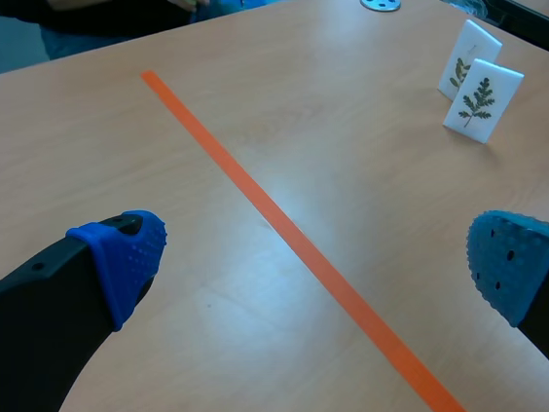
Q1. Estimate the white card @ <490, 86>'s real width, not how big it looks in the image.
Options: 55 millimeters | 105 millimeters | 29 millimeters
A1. 55 millimeters

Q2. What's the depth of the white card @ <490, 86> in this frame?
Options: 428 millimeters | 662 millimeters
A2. 428 millimeters

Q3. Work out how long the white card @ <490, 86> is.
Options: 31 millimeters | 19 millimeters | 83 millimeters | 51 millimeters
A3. 83 millimeters

